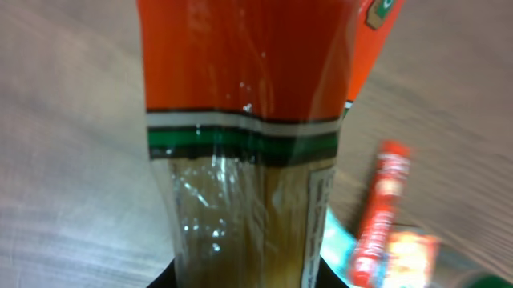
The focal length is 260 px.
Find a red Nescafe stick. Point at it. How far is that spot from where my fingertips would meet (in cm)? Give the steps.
Where the fingertips would meet: at (253, 238), depth ≈ 9.5 cm
Red Nescafe stick: at (389, 181), depth ≈ 28.6 cm
Ahead = object depth - fingertip depth = 28.6 - 9.5 = 19.1 cm
Right of the fingertips ≈ 14.9 cm
Down from the fingertips ≈ 0.7 cm
Distance = √(ahead² + right² + down²) = √(19.1² + 14.9² + 0.7²) = 24.2 cm
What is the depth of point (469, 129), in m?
0.303
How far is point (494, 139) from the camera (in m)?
0.310
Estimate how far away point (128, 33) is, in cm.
23.2
